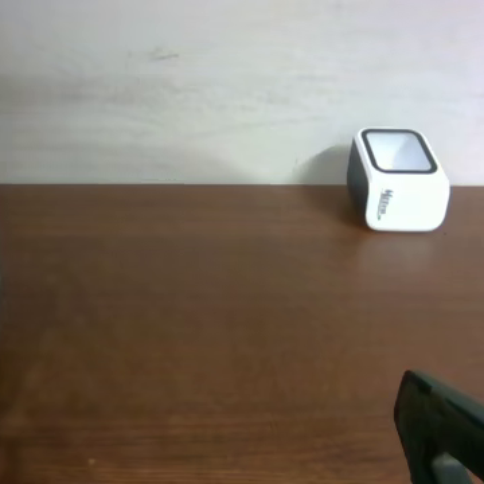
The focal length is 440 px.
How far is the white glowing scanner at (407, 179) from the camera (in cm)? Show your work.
Actual span ~ 11.1 cm
Edge pixels: (347, 179), (447, 179)
Span in the image = 447 - 347 = 100 px
Depth = focal length * actual span / span in the image = 440 * 11.1 / 100 = 48.8 cm
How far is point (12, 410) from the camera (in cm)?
29.4
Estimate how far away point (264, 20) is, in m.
0.524
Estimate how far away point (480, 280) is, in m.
0.424
